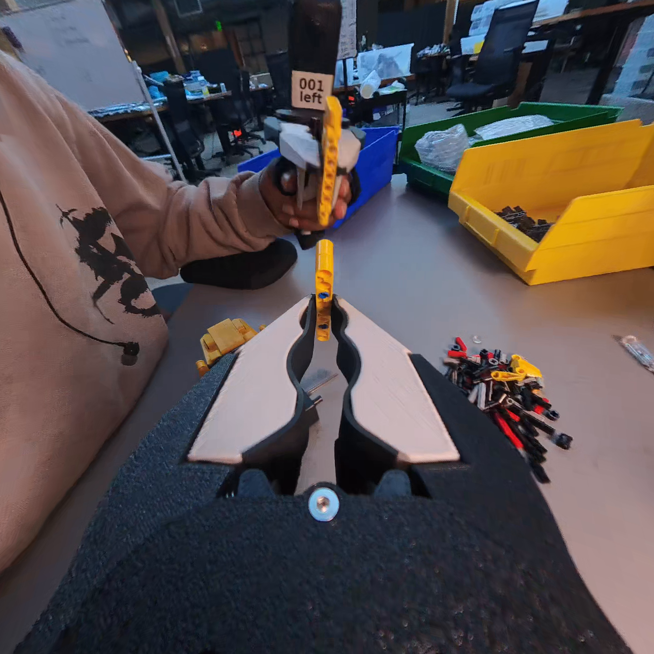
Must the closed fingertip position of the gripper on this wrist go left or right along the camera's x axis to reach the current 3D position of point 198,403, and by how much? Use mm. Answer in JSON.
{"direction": "left", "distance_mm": 36}

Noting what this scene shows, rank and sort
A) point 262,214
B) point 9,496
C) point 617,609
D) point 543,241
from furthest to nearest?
point 262,214, point 543,241, point 9,496, point 617,609

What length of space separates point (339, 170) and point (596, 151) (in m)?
0.464

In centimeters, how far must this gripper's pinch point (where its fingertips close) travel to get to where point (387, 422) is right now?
9.2

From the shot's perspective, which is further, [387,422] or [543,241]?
[543,241]

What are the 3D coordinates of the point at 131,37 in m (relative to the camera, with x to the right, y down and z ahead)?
(-3.501, -5.171, 4.909)

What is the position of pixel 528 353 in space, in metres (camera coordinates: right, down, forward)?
(0.184, 0.024, 0.251)

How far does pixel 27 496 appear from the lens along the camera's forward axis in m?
0.175

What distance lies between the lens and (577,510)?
0.542ft

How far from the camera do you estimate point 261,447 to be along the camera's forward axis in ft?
0.215

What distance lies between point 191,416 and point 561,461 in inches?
9.23

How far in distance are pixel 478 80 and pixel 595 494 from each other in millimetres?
4216

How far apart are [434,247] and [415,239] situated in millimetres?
38

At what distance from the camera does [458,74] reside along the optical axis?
3225mm

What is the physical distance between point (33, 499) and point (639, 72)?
6.779 metres

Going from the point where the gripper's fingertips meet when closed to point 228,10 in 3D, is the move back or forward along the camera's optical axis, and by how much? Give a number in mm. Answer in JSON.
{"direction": "forward", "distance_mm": 4809}

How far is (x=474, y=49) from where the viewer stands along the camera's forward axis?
10.981 ft

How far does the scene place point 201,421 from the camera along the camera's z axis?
0.072 m

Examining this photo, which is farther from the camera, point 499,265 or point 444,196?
point 444,196

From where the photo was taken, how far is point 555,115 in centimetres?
53.6

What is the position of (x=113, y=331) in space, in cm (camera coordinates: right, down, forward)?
(-19.8, 0.4, 25.4)

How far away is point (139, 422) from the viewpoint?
0.821 ft

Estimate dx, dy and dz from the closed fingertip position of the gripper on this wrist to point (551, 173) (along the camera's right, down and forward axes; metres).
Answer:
(0.340, -0.217, 0.262)

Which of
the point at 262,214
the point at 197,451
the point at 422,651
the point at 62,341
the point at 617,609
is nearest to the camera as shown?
the point at 422,651

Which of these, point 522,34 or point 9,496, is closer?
point 9,496

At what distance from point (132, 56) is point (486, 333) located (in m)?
7.648

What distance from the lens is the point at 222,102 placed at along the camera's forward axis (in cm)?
381.5
